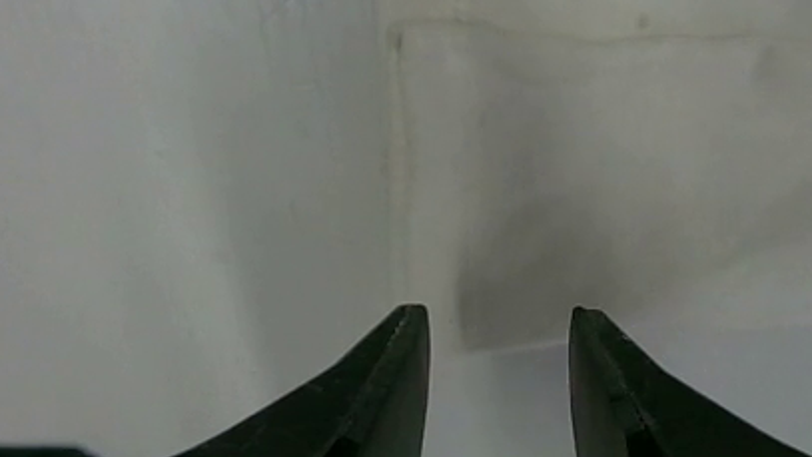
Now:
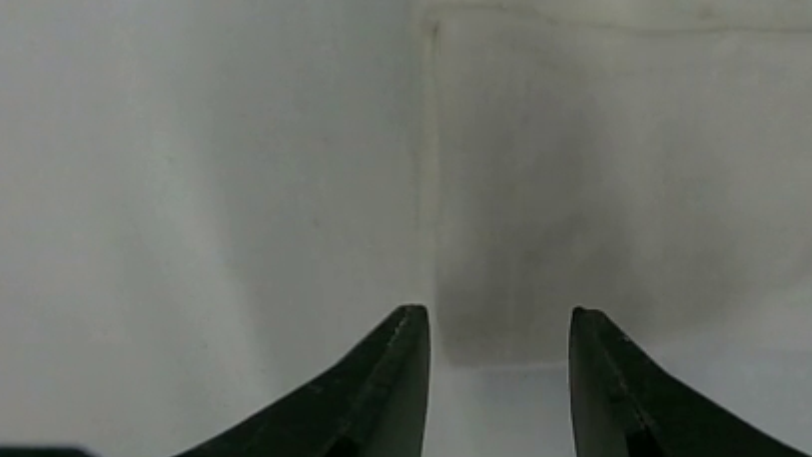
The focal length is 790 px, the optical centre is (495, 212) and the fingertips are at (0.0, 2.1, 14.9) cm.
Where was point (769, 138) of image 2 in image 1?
[704, 134]
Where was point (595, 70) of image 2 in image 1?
[546, 76]
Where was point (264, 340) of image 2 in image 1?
[257, 334]
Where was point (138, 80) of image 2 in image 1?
[133, 83]
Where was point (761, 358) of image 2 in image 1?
[709, 336]
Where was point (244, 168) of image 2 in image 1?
[231, 166]
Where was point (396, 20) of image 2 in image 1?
[364, 31]
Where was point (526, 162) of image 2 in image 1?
[487, 159]
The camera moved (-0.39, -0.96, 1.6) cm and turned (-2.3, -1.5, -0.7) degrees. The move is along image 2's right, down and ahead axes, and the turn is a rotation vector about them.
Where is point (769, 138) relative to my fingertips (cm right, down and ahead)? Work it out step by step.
In image 1: (704, 134)
Lens distortion: small
Without the rotation = (704, 134) rotated by (2.3, 1.5, 0.7) degrees = (728, 104)
Parallax in x = 728 - 769 = -41 px
Pixels from centre = 728 - 495 = 233 px
Depth = (focal length * move right - pixels from centre * move ahead) / parallax = (790 * (-0.39) - 233 * 1.6) / (-41) = (-308.1 - 372.8) / (-41) = -680.9 / (-41) = 16.6 cm
Right of the camera = (x - centre x) * depth / focal length = (769 - 495) * 16.6 / 790 = 5.8 cm
Down from the camera = (y - centre y) * depth / focal length = (138 - 212) * 16.6 / 790 = -1.6 cm
Offset = (right, down, depth) - fingertips = (5.8, -1.6, 16.6) - (0.0, 2.1, 14.9) = (5.8, -3.7, 1.7) cm
Is that point where the fingertips would close? no
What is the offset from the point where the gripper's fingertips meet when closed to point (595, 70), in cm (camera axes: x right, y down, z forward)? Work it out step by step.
In image 1: (546, 76)
Lens distortion: small
Without the rotation = (546, 76) rotated by (2.3, 1.5, 0.7) degrees = (569, 44)
Parallax in x = 569 - 595 = -26 px
Pixels from centre = 569 - 495 = 74 px
Depth = (focal length * move right - pixels from centre * move ahead) / parallax = (790 * (-0.39) - 74 * 1.6) / (-26) = (-308.1 - 118.4) / (-26) = -426.5 / (-26) = 16.4 cm
Right of the camera = (x - centre x) * depth / focal length = (595 - 495) * 16.4 / 790 = 2.1 cm
Down from the camera = (y - centre y) * depth / focal length = (70 - 212) * 16.4 / 790 = -2.9 cm
Offset = (right, down, depth) - fingertips = (2.1, -2.9, 16.4) - (0.0, 2.1, 14.9) = (2.1, -5.0, 1.5) cm
Is that point where the fingertips would close? no
